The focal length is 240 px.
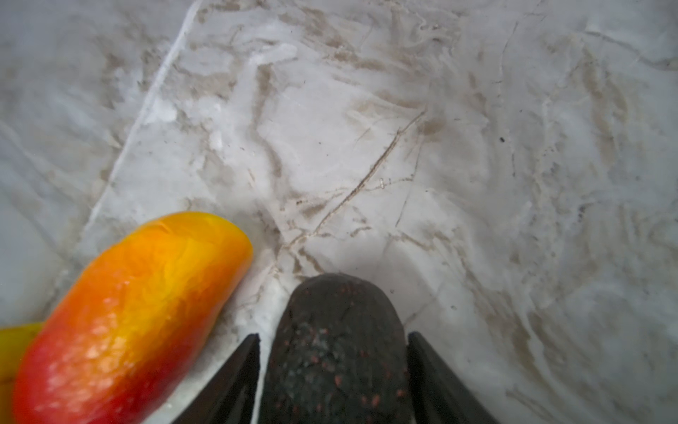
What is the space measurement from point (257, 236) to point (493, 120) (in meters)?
0.143

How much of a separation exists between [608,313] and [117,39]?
0.305 meters

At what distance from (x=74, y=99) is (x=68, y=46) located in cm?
3.9

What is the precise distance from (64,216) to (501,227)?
22.4 centimetres

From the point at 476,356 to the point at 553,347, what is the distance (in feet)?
0.117

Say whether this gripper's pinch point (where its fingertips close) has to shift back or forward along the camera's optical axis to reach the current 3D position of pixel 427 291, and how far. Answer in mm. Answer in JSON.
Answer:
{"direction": "forward", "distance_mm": 18}

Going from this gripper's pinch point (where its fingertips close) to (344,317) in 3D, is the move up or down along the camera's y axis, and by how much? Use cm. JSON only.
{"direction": "up", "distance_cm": 2.1}

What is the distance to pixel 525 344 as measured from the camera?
107 millimetres

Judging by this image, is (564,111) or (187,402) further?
(564,111)

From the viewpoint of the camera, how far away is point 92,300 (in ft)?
0.241

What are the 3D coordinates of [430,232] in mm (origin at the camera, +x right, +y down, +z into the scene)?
(49, 11, 119)

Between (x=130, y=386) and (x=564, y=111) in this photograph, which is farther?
(x=564, y=111)

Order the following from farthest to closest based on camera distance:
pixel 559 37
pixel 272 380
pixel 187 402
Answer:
pixel 559 37, pixel 187 402, pixel 272 380

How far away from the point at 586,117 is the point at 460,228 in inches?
3.92

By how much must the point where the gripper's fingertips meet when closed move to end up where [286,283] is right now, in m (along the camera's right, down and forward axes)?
(-0.022, -0.017, 0.019)

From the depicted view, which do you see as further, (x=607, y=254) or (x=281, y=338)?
(x=607, y=254)

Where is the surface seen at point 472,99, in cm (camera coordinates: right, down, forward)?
(8.1, -5.9, 13.8)

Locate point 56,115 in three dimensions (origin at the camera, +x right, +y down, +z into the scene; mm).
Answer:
(-160, -50, 137)

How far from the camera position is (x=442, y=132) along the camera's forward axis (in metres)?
0.133

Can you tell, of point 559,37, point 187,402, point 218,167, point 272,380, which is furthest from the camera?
point 559,37

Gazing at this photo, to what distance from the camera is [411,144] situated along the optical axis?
0.131m

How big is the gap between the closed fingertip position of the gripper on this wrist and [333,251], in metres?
0.038

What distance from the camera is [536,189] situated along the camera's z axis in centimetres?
12.5

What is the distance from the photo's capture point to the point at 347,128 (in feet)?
0.439

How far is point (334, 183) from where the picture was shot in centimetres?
12.6

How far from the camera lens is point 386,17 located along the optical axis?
0.153 metres

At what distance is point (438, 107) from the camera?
13.7 centimetres
